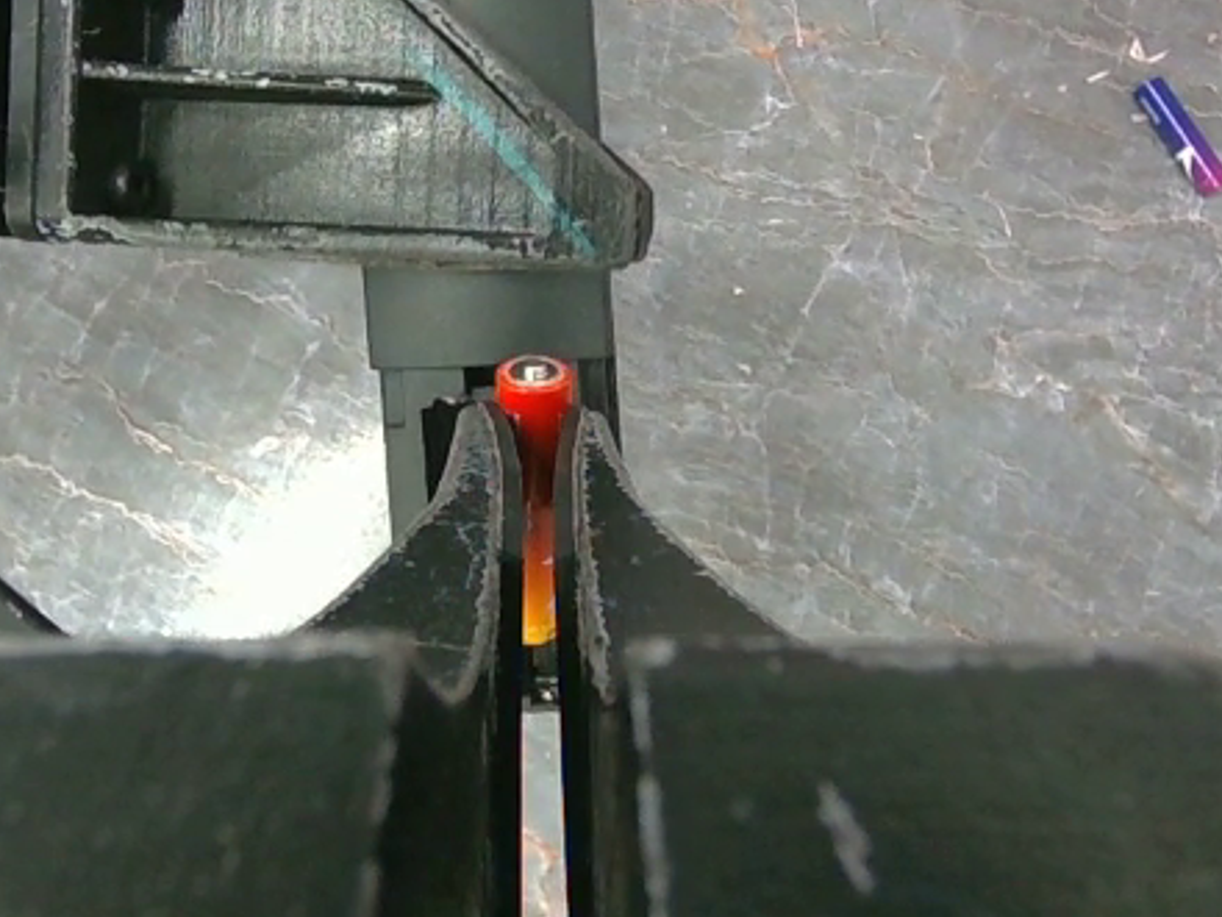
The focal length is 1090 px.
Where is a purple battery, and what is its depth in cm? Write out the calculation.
Position in the image: (1167, 120)
Edges: (1145, 85), (1218, 189)
Size in pixels = sqrt((1218 - 1145)^2 + (189 - 85)^2) = 127 px
Physical size ≈ 4.2 cm
Depth = focal length * physical size / size in pixels = 1090 * 4.2 / 127 = 36.0 cm
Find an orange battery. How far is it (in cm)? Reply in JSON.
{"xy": [534, 384], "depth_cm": 13.7}
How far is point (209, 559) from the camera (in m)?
0.35
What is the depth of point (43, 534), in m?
0.35
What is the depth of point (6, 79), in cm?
15.6
